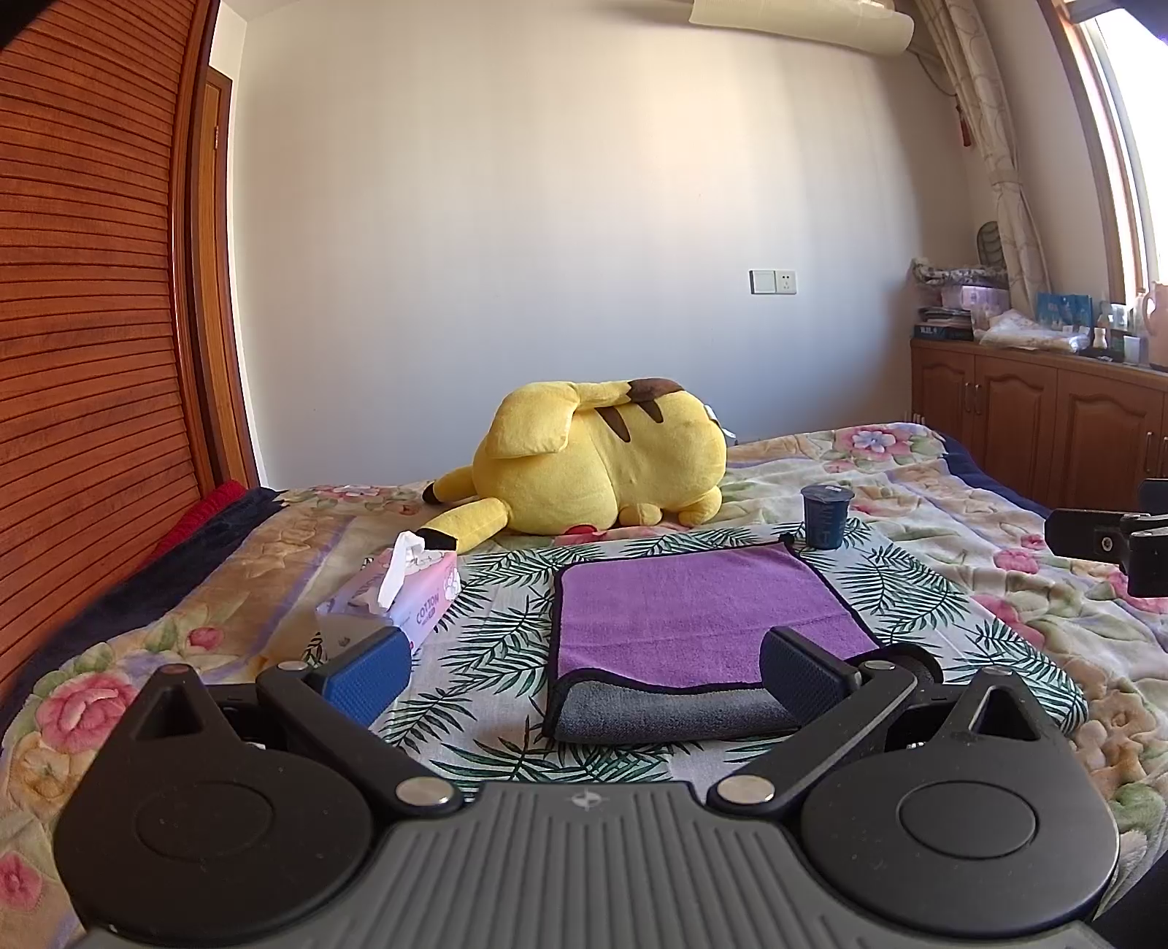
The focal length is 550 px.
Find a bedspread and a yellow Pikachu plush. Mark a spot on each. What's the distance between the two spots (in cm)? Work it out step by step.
Bedspread: pixel (1020, 561), depth ~ 55.3 cm
Yellow Pikachu plush: pixel (592, 460), depth ~ 78.8 cm
Gap in the image plane ~ 58.5 cm
Depth gap = 78.8 - 55.3 = 23.5 cm
Straight-line distance = sqrt(gap in the image plane**2 + depth gap**2) = sqrt(58.5**2 + 23.5**2) = 63.0 cm
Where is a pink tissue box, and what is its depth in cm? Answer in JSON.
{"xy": [409, 596], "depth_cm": 47.9}
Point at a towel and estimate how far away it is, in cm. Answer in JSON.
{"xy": [694, 610], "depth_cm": 51.4}
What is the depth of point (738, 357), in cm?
178.0
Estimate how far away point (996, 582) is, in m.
0.521
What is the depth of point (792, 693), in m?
0.115
